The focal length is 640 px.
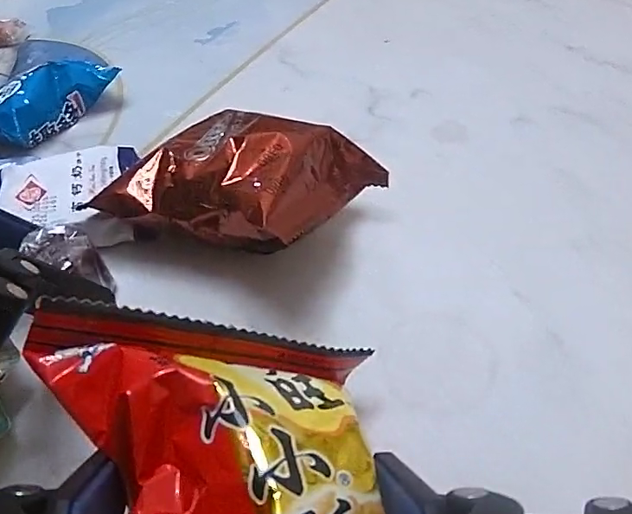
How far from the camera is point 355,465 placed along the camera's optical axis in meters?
0.122

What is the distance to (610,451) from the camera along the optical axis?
0.202 m

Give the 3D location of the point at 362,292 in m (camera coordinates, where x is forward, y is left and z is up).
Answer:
(0.252, -0.018, -0.014)

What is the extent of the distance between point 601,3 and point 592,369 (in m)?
0.373

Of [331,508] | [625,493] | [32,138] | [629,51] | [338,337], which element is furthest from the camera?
[629,51]

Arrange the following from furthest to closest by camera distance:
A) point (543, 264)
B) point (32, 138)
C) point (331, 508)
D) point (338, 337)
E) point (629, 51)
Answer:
point (629, 51), point (32, 138), point (543, 264), point (338, 337), point (331, 508)

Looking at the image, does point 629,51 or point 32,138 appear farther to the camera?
point 629,51

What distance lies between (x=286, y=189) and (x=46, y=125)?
163mm

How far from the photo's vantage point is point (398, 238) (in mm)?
272

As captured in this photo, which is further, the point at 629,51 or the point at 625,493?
the point at 629,51

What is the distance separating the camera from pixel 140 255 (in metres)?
0.265

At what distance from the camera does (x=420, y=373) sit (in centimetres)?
22.6

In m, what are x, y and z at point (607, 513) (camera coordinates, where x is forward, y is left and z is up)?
(0.084, -0.045, -0.037)

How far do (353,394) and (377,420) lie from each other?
13 millimetres

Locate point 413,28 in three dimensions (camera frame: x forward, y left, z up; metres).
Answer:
(0.414, -0.068, 0.155)

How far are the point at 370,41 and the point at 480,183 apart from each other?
148 millimetres

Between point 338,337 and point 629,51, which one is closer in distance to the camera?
point 338,337

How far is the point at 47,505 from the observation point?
0.302 feet

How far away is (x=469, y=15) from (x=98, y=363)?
1.291 ft

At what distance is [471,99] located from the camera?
35.1cm

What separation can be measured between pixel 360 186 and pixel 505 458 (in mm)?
121

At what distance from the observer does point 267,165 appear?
0.771 feet

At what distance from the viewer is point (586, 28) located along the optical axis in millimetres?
429
